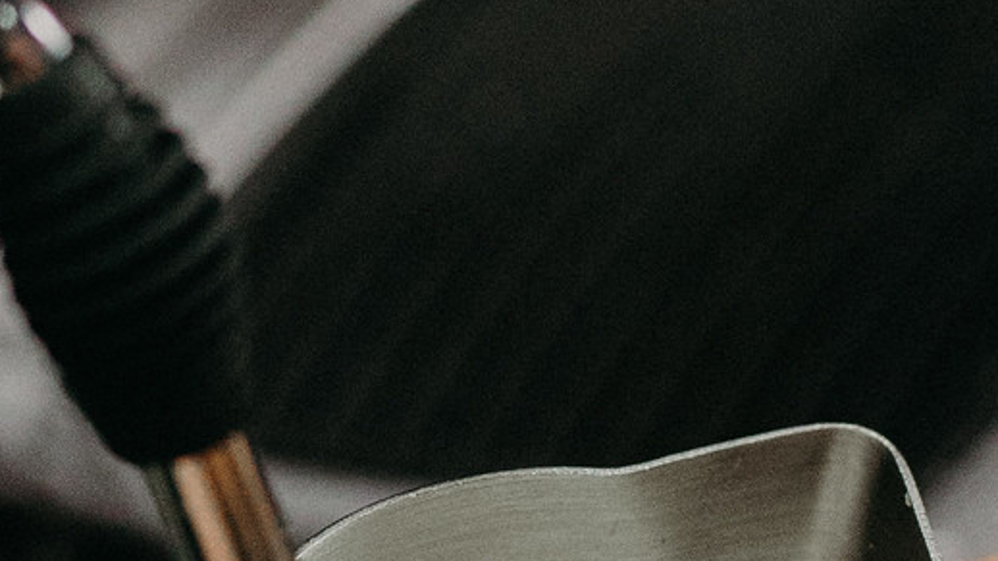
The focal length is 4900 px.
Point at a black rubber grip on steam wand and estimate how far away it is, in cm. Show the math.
Pixel: (120, 261)
Edge pixels: (45, 74), (195, 450)
Size in pixels = sqrt((195 - 45)^2 + (450 - 74)^2) = 405 px
Actual size ≈ 3.5 cm
Distance from the camera = focal length * actual size / size in pixels = 4900 * 3.5 / 405 = 42.3 cm
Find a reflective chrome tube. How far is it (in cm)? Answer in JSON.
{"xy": [49, 216], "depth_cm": 42.6}
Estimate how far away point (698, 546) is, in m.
0.497
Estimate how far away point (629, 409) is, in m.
0.674
